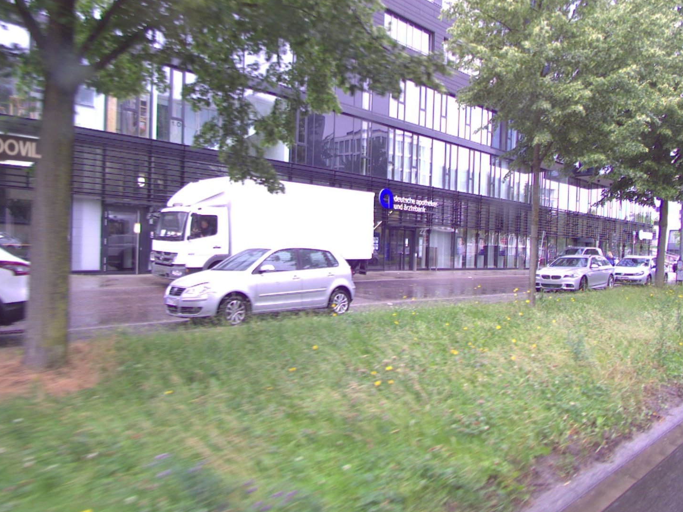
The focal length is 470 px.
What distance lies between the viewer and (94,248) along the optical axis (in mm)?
17132

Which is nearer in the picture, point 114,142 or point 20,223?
point 20,223

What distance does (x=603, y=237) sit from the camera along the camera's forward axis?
152 feet

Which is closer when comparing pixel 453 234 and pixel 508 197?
pixel 453 234

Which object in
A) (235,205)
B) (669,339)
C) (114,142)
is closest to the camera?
(669,339)

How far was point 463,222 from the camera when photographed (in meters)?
31.6

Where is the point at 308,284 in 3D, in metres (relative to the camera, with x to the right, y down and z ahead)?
(-0.65, 0.54, 9.22)

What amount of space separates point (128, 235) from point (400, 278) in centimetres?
1226

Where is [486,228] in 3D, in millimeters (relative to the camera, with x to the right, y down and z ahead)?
(9886, -1808, 31916)

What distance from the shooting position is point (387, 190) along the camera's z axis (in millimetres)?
25587

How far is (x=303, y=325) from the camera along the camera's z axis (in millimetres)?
7142

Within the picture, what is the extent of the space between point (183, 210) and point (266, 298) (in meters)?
6.45

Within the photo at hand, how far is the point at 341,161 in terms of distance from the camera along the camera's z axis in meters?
24.4

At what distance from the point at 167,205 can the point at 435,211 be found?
684 inches

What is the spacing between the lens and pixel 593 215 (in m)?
43.7

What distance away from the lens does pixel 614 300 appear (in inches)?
488

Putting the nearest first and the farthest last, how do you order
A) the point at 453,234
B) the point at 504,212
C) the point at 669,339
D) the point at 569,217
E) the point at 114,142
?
the point at 669,339 → the point at 114,142 → the point at 453,234 → the point at 504,212 → the point at 569,217

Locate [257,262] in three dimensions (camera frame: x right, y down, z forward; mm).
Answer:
(-1518, 107, 8626)

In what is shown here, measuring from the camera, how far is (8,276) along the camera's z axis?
15.2 m

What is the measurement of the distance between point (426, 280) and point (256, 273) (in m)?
13.7

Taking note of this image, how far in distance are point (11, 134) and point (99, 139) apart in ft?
9.32

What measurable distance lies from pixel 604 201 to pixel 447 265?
37.9ft
